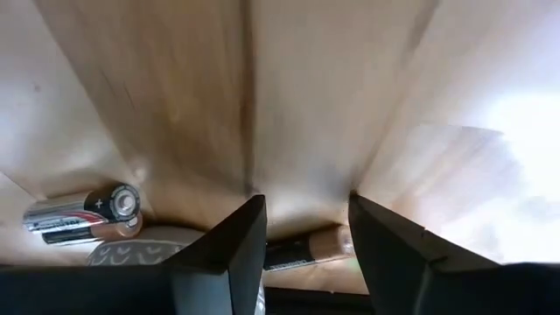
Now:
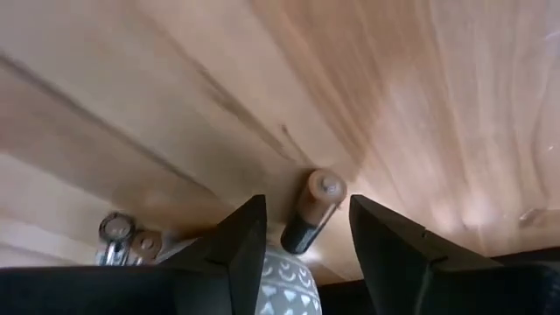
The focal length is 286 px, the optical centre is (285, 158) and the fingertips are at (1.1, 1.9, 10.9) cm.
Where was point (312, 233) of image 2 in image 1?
[303, 265]
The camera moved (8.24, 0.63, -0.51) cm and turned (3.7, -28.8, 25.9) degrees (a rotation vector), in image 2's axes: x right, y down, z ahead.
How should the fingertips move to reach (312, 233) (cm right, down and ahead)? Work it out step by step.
In image 1: (303, 265)
Lens distortion: small
With the camera's turn undone = (303, 265) rotated by (-3.7, 28.8, -25.9) degrees = (532, 253)
Disparity in x = 532 - 312 = 220 px
Pixels from centre = 532 - 285 = 247 px
Depth = (focal length * move right - pixels from centre * move ahead) / disparity = (286 * 8.24 - 247 * (-0.51)) / 220 = (2356.64 - (-125.97)) / 220 = 2482.61 / 220 = 11.3 cm
Right of the camera = (x - centre x) * depth / focal length = (312 - 285) * 11.3 / 286 = 1.1 cm
Down from the camera = (y - centre y) * depth / focal length = (233 - 158) * 11.3 / 286 = 3.0 cm
Offset = (right, down, depth) - fingertips = (1.1, 3.0, 11.3) - (1.1, 1.9, 10.9) = (0.0, 1.1, 0.4) cm
Between the fingers? maybe
